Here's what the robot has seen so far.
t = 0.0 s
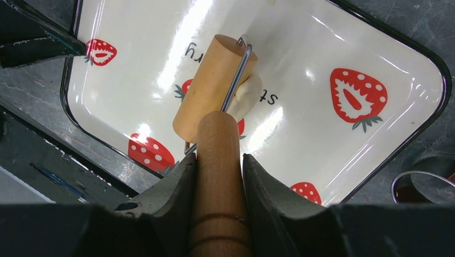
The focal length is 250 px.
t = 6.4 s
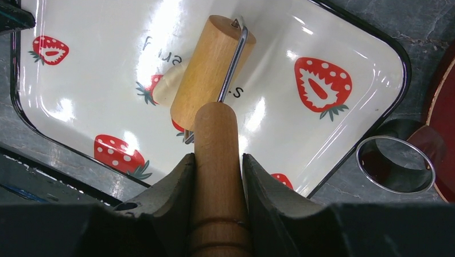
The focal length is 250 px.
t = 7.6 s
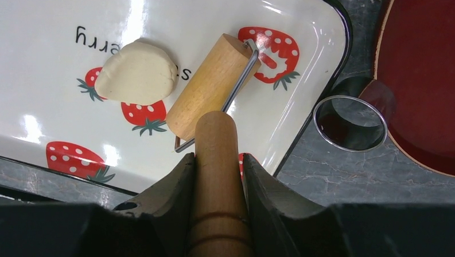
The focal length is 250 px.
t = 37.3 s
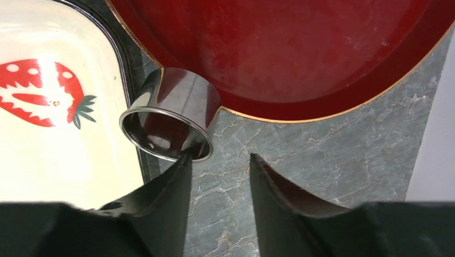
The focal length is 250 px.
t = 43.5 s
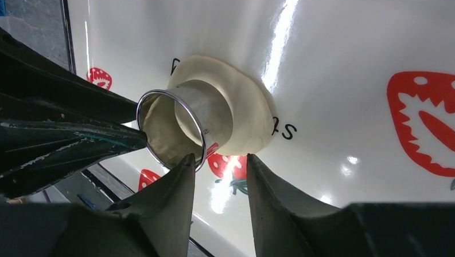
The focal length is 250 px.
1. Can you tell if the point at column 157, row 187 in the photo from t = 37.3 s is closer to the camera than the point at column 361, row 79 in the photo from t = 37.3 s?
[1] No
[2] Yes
[2] Yes
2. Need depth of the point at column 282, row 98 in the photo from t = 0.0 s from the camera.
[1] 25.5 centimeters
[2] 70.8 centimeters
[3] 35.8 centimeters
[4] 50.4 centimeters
[1] 25.5 centimeters
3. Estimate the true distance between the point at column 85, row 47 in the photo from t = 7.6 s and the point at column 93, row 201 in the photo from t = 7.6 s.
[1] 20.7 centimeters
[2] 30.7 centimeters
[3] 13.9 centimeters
[1] 20.7 centimeters
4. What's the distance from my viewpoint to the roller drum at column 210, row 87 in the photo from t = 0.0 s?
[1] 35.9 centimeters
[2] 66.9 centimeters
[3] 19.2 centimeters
[3] 19.2 centimeters
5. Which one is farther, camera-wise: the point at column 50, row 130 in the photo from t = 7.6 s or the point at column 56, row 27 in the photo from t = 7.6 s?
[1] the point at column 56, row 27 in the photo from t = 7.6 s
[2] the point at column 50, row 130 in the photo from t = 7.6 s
[2] the point at column 50, row 130 in the photo from t = 7.6 s
